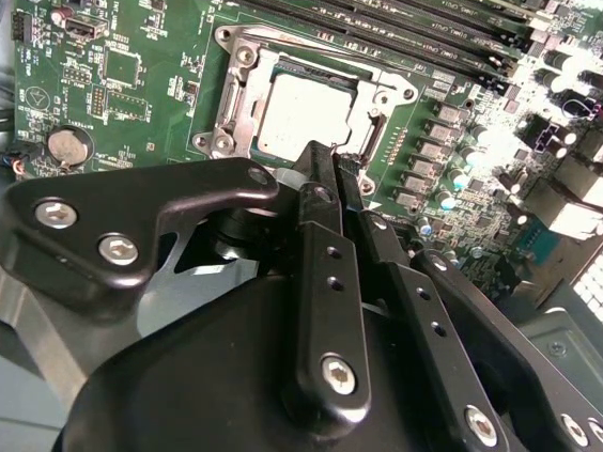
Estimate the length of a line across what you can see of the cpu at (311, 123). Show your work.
Actual span ≈ 4.3 cm
Edges: (265, 110), (347, 133)
Span in the image = √((347 - 265)² + (133 - 110)²) = 85 px
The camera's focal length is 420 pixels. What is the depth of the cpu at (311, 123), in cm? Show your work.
Distance from the camera = focal length · actual span / span in the image = 420 · 4.3 / 85 = 21.2 cm
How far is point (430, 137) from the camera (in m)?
0.219
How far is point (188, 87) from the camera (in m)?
0.209
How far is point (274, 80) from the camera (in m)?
0.202
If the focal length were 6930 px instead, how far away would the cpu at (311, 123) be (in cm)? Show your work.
Distance from the camera = focal length · actual span / span in the image = 6930 · 4.3 / 85 = 350.6 cm
